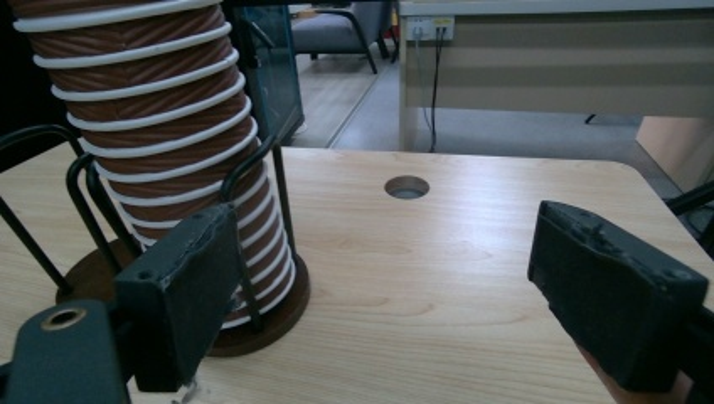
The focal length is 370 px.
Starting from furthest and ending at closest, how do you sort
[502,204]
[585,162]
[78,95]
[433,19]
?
[433,19] > [585,162] > [502,204] > [78,95]

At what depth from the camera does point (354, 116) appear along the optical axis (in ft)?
7.695

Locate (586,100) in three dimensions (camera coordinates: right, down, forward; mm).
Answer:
(872, -383, 1373)

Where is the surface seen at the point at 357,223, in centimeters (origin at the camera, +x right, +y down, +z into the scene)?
(0.2, 2.1, 35.8)

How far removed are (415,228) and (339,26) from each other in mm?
3022

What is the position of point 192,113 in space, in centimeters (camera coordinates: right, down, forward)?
(-7.6, -4.1, 17.1)

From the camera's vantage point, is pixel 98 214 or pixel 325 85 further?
pixel 325 85

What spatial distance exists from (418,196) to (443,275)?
0.119m

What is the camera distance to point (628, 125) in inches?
79.53

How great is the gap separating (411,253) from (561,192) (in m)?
0.187

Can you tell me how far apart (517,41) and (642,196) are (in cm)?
114.0

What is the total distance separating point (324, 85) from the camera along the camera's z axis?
9.787 feet

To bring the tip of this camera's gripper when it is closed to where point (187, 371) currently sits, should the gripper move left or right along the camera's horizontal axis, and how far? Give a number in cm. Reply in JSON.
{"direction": "left", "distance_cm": 4.1}

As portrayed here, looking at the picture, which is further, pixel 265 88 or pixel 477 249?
pixel 265 88

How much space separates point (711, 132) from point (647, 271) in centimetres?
182.1

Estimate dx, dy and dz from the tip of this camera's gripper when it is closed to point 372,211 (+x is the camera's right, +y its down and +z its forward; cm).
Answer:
(0.8, 0.3, 26.0)

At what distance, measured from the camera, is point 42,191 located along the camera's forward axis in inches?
17.72

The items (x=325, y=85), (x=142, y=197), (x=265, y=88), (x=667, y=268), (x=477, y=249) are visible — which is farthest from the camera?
(x=325, y=85)

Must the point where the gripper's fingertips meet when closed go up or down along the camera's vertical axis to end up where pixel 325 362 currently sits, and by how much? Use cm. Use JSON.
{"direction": "down", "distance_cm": 9.8}

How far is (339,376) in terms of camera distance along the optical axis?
0.228m

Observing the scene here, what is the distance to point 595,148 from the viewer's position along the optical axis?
1.819 metres

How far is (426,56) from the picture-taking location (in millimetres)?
1393

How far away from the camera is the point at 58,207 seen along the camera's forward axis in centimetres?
41.4

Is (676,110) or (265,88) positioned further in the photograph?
(265,88)

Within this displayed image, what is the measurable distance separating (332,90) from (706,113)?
7.179ft

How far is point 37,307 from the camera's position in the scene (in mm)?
290

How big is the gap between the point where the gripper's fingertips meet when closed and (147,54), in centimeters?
12.1
